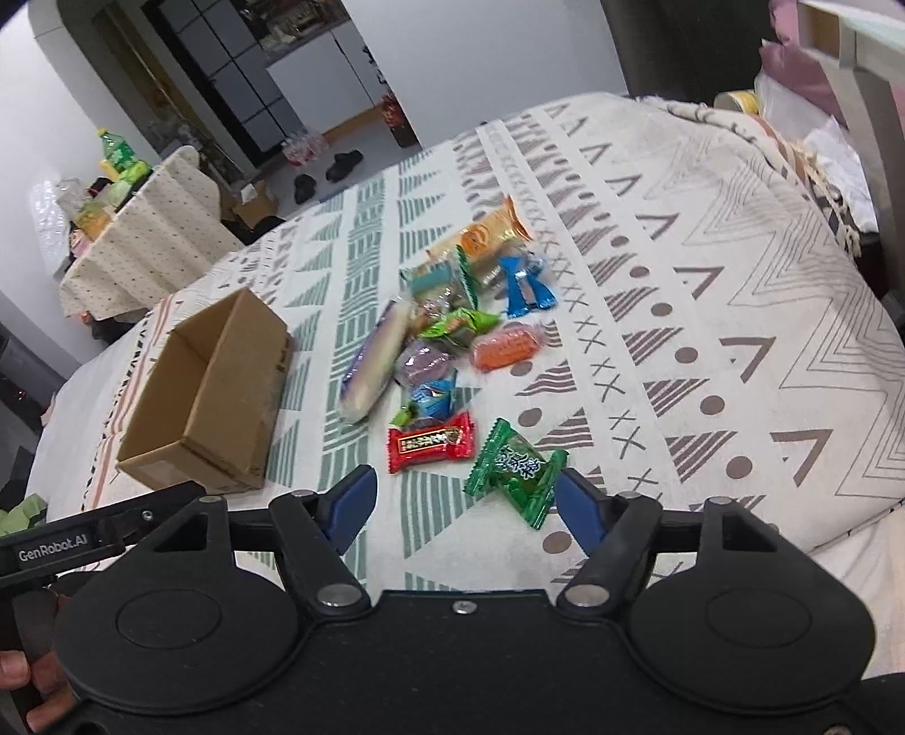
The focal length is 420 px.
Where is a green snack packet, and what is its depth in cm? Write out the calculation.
Location: (460, 325)
Endpoints: (450, 312), (470, 342)
Apparent span = sqrt((470 - 450)**2 + (342 - 312)**2) = 36 px
Physical span ~ 3.1 cm
Distance from the camera = focal length * physical span / apparent span = 420 * 3.1 / 36 = 36.2 cm
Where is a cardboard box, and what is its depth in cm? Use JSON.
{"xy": [205, 411], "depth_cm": 31.4}
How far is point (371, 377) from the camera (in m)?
0.348
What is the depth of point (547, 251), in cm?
40.1
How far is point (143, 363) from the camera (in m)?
0.701
